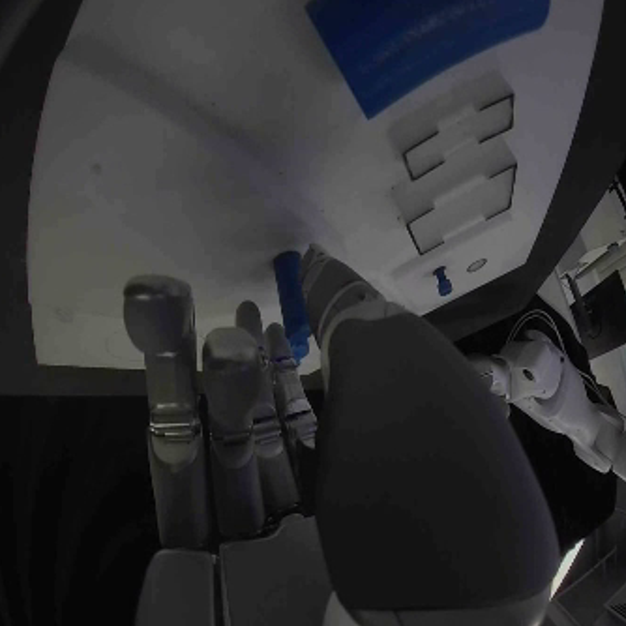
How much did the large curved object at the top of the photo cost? Can't tell from the photo.
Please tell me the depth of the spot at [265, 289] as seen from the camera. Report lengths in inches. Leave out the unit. 6.4
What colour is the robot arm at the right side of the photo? White.
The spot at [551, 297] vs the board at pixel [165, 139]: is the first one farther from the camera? yes
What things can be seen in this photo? Robot hand, white surface, blue objects, another robot arm, cables.
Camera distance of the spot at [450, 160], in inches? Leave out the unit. 4.0
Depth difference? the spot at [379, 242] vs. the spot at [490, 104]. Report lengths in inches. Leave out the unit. 3.7
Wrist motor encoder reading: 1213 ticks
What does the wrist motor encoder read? 1213 ticks.
